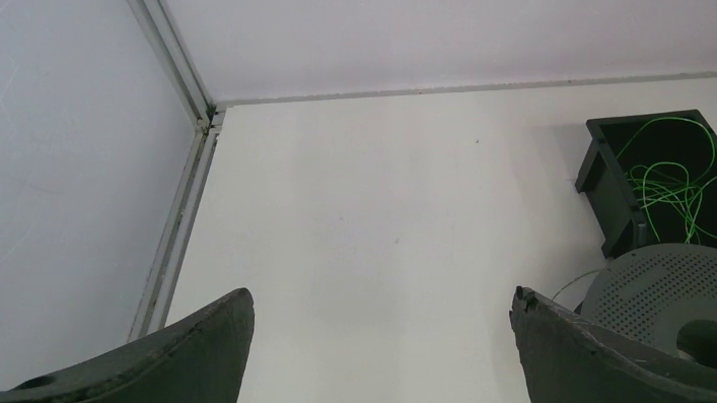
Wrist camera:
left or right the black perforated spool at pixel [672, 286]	Right.
